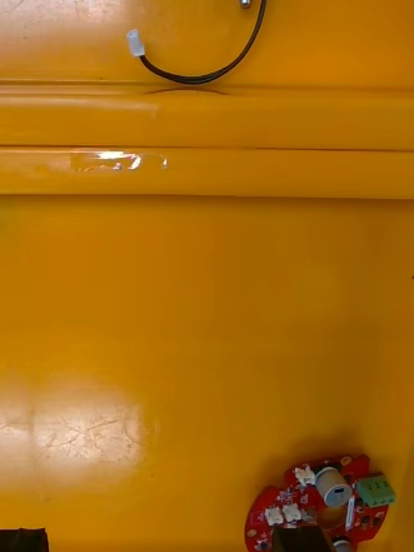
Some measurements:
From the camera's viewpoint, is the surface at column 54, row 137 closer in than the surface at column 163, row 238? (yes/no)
Yes.
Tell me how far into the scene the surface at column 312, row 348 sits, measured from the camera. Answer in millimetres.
About 260mm.
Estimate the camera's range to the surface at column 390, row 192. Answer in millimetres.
About 170mm.
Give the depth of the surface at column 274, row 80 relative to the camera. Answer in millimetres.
About 216mm.
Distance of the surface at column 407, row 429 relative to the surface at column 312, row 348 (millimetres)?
About 79mm.
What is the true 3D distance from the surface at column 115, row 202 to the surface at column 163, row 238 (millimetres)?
About 28mm.
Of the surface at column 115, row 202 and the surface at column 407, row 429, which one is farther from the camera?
The surface at column 407, row 429.
